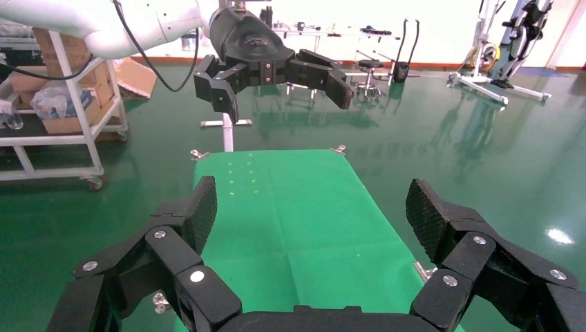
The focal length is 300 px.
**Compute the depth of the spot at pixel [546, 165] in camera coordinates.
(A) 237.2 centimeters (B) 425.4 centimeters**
(A) 237.2 centimeters

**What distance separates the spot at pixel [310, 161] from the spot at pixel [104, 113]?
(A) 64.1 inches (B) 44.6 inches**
(A) 64.1 inches

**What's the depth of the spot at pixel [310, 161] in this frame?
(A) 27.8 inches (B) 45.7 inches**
(B) 45.7 inches

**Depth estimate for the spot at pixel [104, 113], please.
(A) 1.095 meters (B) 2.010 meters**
(B) 2.010 meters

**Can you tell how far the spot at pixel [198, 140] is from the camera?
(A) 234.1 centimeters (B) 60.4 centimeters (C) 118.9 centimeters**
(A) 234.1 centimeters

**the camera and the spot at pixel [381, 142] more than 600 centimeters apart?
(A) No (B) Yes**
(A) No

